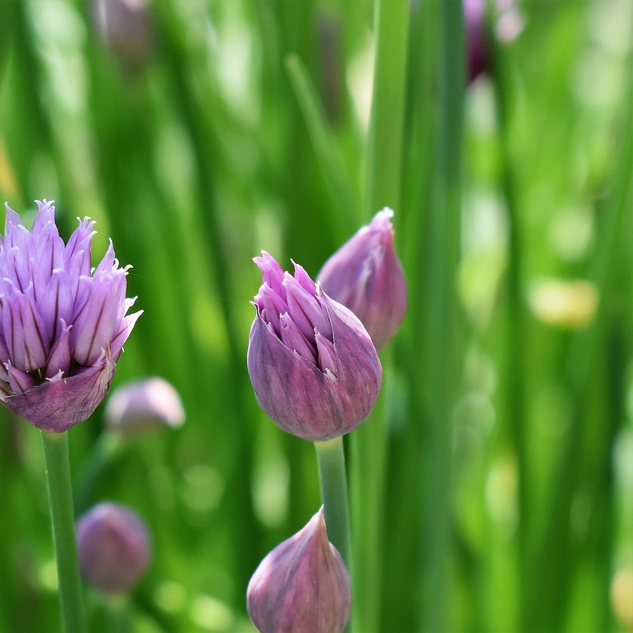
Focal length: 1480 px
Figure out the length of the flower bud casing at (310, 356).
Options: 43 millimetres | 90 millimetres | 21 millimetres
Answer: 21 millimetres
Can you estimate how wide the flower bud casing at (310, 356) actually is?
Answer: 13 millimetres
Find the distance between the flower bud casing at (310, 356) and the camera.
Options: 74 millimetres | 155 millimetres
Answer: 155 millimetres
